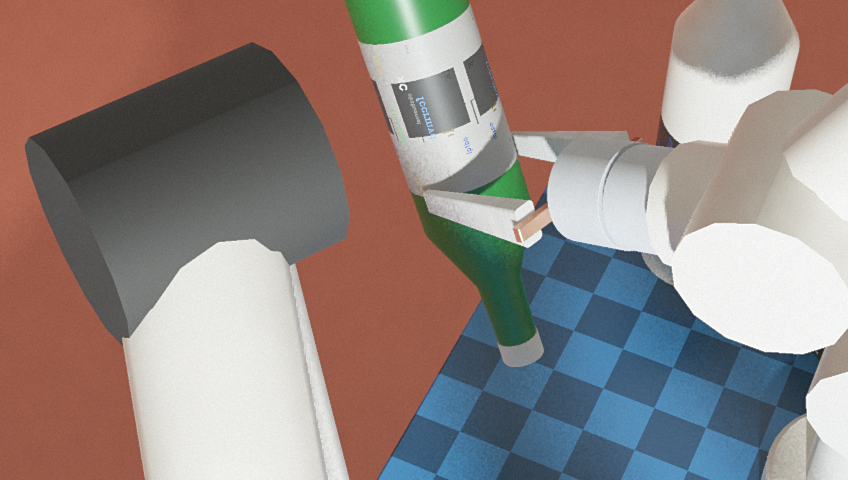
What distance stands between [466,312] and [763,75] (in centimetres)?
123.6

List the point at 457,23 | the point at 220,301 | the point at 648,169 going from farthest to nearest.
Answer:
1. the point at 457,23
2. the point at 648,169
3. the point at 220,301

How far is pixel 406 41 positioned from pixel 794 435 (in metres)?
0.410

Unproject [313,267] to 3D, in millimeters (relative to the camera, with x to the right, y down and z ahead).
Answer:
(-165, 41, 2332)

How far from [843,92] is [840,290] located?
102 millimetres

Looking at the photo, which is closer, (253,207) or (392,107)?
(253,207)

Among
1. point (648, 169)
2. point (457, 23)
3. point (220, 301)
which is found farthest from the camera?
point (457, 23)

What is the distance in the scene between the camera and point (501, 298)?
3.527 ft

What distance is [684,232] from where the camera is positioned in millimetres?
838

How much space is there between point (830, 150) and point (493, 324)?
354mm

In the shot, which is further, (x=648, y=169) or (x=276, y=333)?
(x=648, y=169)

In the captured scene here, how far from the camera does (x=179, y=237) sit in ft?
1.727

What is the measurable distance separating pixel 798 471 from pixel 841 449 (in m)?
0.112

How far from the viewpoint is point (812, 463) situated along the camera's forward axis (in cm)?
107.7

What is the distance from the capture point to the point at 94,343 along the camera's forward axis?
2.244 metres

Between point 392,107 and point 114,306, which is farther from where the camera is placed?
point 392,107

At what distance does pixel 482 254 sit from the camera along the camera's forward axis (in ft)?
3.418

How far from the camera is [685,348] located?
47.73 inches

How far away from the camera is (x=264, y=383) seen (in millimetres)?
531

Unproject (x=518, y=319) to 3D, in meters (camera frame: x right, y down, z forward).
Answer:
(0.066, 0.055, 1.084)

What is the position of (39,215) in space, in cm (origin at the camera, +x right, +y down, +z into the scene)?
(-59.1, -3.8, 240.1)

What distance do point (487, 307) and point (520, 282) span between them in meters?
0.029

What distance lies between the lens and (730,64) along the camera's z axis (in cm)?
106.8
